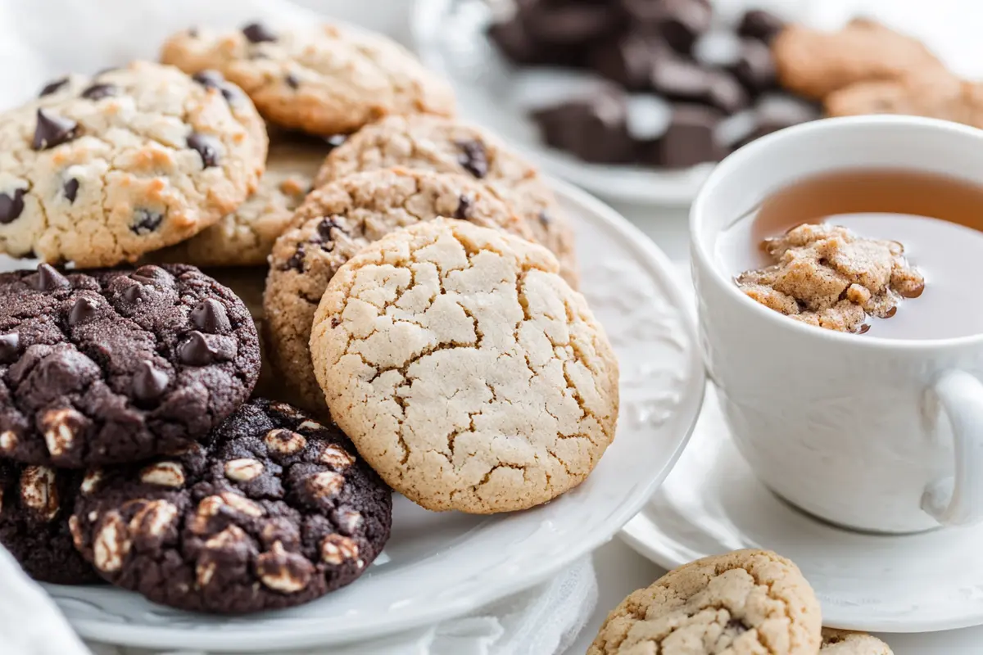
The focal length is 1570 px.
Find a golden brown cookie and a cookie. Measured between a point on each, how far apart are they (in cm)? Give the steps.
Golden brown cookie: pixel (467, 369), depth: about 37.7 cm
Cookie: pixel (239, 517), depth: about 34.5 cm
Difference across the image: about 5.9 cm
Depth difference = 37.7 - 34.5 = 3.2 cm
Straight-line distance = sqrt(difference across the image^2 + depth difference^2) = sqrt(5.9^2 + 3.2^2) = 6.7 cm
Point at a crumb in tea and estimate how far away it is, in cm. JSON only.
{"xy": [832, 277], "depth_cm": 38.3}
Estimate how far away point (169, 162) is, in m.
0.403
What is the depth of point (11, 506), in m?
0.354
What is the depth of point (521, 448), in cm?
37.4
